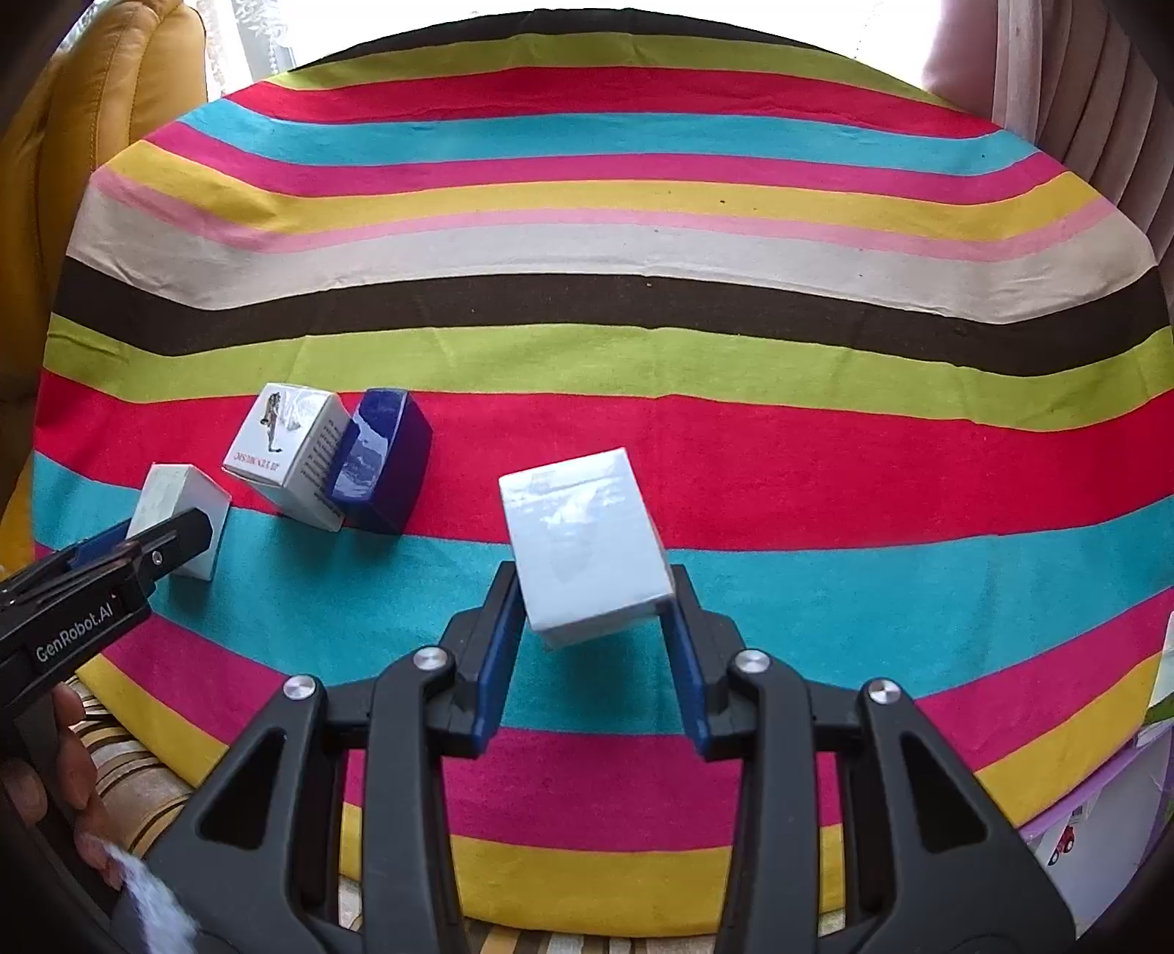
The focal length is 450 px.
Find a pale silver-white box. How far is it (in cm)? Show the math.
Position in the image: (588, 555)
Edges: (566, 460), (608, 632)
Size in the image = √((608 − 566)² + (632 − 460)²) = 177 px
Actual size ≈ 4.2 cm
Distance from the camera = focal length × actual size ÷ size in the image = 450 × 4.2 ÷ 177 = 10.7 cm
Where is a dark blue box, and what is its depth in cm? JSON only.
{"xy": [376, 472], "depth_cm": 14.0}
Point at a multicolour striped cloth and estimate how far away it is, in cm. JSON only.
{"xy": [874, 352], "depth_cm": 20.4}
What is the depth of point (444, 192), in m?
0.295
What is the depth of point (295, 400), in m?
0.139
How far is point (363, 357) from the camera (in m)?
0.205
